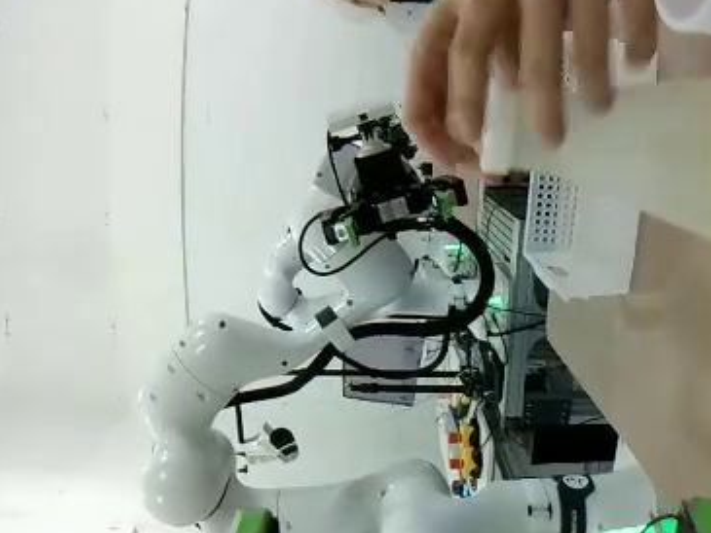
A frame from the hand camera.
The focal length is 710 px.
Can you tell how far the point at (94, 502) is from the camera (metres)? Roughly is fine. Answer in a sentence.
The distance between the lens and the point at (94, 502) is 4.0 meters.

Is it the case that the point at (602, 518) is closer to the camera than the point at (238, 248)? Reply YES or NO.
YES

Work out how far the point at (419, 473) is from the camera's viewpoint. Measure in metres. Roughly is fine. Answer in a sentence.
The photo places the point at (419, 473) at a depth of 0.9 meters.

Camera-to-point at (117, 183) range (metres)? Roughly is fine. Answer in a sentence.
Looking through the camera, the point at (117, 183) is about 4.4 meters away.

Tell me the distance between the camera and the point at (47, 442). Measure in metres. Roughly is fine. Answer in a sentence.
Relative to the camera, the point at (47, 442) sits at a depth of 4.5 meters.

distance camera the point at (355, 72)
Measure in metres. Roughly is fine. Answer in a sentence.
The distance between the camera and the point at (355, 72) comes out to 4.4 meters.

